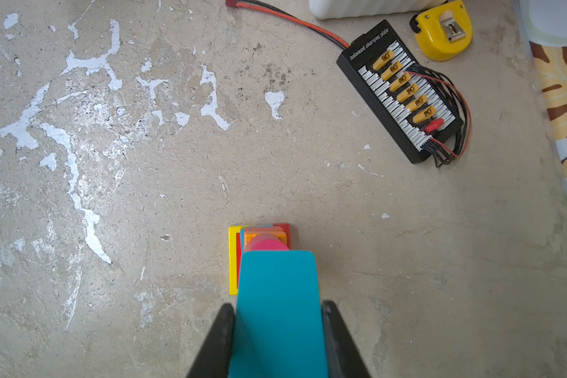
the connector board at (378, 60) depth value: 28.0 cm
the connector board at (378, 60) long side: 13.1 cm
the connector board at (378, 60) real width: 6.4 cm
